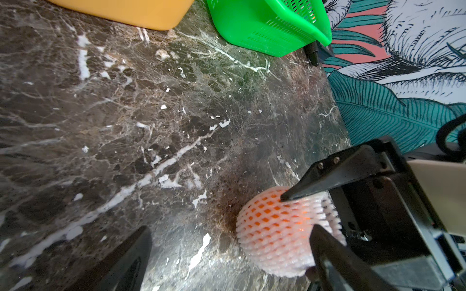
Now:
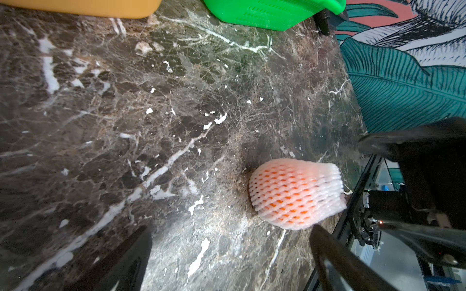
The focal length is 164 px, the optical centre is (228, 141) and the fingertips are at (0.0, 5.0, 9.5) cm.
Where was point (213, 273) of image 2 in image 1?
[213, 270]
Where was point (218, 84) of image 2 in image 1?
[223, 93]
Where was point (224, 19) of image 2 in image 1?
[230, 40]
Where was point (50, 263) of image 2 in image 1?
[60, 234]
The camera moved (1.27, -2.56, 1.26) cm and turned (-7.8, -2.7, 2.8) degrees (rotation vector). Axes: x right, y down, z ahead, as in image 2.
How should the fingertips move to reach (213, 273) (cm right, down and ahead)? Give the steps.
Same point in image 1: (213, 270)
Lens distortion: small
Corrected for the turn = (213, 270) rotated by (7.8, 2.7, -2.8) degrees = (227, 237)
Disparity in y = 237 - 273 = -36 px
Pixels from centre = 237 - 141 = 96 px
Depth = (focal length * move down - pixels from centre * move ahead) / disparity = (164 * (-2.56) - 96 * 1.26) / (-36) = (-419.84 - 120.96) / (-36) = -540.8 / (-36) = 15.0 cm
Right of the camera ~ -1.4 cm
Down from the camera ~ 11.4 cm
From the fingertips = (right, down, depth) - fingertips = (-1.4, 11.4, 15.0) - (0.0, 5.0, 9.5) = (-1.4, 6.4, 5.5) cm
Is that point where the fingertips would close? no
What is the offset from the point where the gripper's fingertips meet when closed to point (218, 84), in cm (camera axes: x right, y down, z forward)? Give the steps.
Same point in image 1: (223, 93)
Lens distortion: small
Corrected for the turn = (223, 93) rotated by (7.8, 2.7, -2.8) degrees = (228, 68)
Disparity in y = 68 - 84 = -16 px
Pixels from centre = 68 - 141 = -73 px
Depth = (focal length * move down - pixels from centre * move ahead) / disparity = (164 * (-2.56) - (-73) * 1.26) / (-16) = (-419.84 - (-91.98)) / (-16) = -327.86 / (-16) = 20.5 cm
Right of the camera ~ -1.3 cm
Down from the camera ~ -6.6 cm
From the fingertips = (right, down, depth) - fingertips = (-1.3, -6.6, 20.5) - (0.0, 5.0, 9.5) = (-1.3, -11.6, 11.0) cm
Is that point where the fingertips would close? no
